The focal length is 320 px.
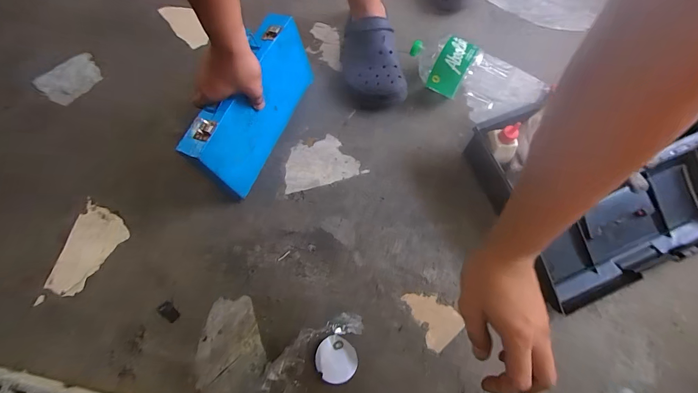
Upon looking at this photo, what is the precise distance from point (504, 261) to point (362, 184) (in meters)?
0.334

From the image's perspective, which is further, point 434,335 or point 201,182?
point 201,182

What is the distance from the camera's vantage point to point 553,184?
0.290m

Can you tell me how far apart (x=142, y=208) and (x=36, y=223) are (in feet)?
1.324

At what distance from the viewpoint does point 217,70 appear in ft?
1.462

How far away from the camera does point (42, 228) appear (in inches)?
31.65

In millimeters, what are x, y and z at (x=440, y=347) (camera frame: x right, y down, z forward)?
(148, 245, 526)

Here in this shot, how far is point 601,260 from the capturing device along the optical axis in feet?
1.892

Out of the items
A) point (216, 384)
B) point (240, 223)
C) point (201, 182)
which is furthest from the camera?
point (201, 182)

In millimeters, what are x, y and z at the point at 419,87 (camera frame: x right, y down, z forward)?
(150, -234, 694)

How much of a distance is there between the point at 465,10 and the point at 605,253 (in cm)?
58.1

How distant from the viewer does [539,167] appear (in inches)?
11.79

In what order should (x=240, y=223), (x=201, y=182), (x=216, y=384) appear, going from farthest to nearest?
(x=201, y=182)
(x=240, y=223)
(x=216, y=384)

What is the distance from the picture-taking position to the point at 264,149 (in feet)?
1.993

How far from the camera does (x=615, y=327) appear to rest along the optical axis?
0.535 meters

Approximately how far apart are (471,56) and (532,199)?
15.60 inches

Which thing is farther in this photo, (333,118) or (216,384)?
(333,118)

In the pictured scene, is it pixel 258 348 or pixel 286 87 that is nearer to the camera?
pixel 258 348

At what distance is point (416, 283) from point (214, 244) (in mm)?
365

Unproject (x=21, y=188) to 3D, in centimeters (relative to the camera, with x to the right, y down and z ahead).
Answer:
(-72.6, -1.7, 71.9)

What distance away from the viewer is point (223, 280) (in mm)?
567

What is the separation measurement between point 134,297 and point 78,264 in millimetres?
127

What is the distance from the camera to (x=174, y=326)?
54.0 centimetres
